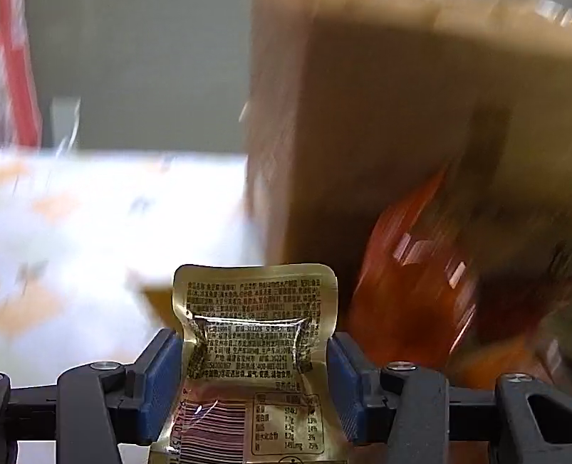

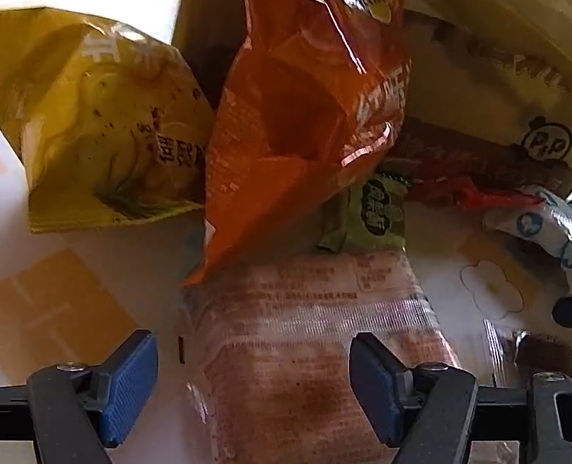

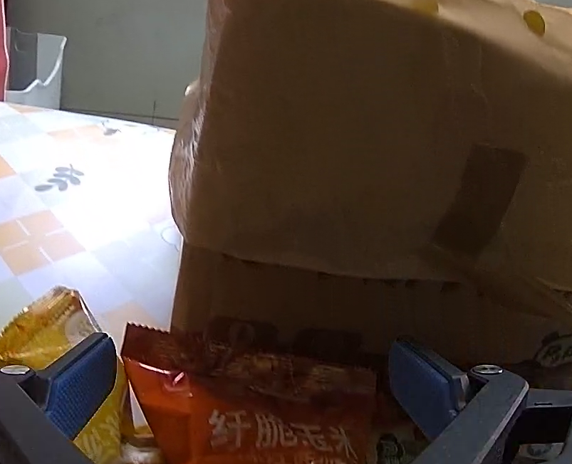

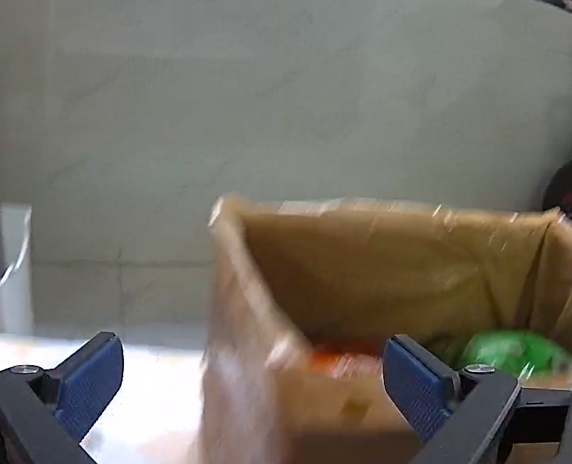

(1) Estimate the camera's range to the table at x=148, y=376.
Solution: roughly 0.498 meters
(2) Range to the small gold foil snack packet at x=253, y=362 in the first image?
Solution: roughly 0.136 meters
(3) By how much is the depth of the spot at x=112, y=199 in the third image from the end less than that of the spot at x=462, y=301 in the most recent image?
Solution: 0.264 meters
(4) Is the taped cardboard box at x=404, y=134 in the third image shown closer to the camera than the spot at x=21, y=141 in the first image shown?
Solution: yes
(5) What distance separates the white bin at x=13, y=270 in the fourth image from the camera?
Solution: roughly 0.857 meters
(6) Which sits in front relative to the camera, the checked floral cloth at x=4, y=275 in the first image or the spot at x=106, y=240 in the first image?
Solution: the checked floral cloth at x=4, y=275 in the first image
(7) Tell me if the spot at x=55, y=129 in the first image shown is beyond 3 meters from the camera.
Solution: no
